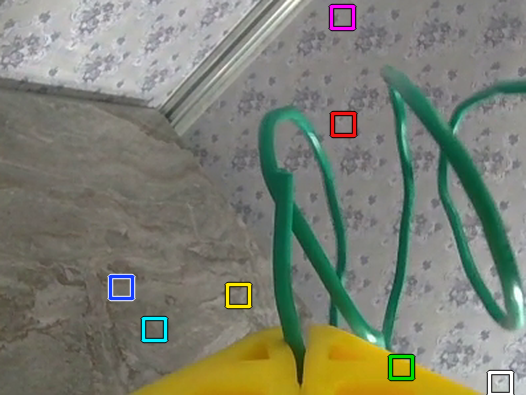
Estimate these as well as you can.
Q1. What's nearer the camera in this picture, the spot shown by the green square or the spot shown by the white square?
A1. spot shown by the green square

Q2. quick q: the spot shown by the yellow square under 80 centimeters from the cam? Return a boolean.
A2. True

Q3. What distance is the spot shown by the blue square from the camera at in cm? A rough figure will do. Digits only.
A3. 47

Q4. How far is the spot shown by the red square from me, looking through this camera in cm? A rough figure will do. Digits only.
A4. 74

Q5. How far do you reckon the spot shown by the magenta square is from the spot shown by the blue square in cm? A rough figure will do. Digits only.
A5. 49

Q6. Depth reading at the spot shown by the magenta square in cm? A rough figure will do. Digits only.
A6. 73

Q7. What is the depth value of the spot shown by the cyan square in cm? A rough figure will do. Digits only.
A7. 46

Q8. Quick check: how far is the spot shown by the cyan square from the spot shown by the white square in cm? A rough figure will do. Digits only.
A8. 48

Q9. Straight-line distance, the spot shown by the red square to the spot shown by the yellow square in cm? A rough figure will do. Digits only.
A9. 30

